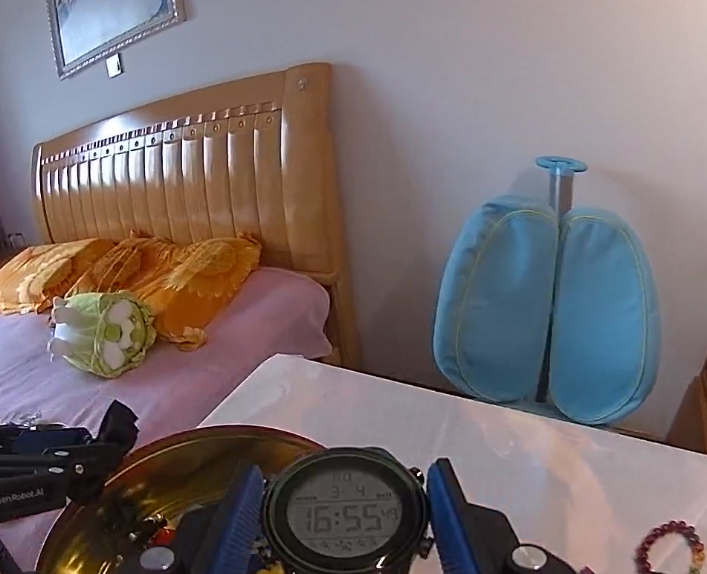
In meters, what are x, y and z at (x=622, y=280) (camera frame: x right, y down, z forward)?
(0.466, -0.026, 0.694)

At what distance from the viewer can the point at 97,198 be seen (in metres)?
1.687

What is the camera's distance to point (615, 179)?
0.922 meters

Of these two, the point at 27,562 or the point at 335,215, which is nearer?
the point at 27,562

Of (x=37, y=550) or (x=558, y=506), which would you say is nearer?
(x=558, y=506)

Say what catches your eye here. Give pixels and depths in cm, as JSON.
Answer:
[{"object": "bed", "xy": [175, 388], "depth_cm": 89.0}, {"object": "wooden headboard", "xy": [187, 174], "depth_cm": 140.2}]

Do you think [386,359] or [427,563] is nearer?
[427,563]

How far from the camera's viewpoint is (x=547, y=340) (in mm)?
804

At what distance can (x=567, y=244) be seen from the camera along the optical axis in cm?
73.7

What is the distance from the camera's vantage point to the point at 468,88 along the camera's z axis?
99.9 centimetres

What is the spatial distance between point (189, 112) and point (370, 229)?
70.9cm

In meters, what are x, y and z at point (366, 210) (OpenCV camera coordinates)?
(0.036, -0.217, 1.279)

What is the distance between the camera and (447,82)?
1018mm

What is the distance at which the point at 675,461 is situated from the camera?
1.142 ft

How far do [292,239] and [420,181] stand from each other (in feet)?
1.272

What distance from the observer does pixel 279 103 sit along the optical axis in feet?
3.849

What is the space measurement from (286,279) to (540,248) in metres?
0.715

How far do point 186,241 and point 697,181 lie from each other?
1513 mm
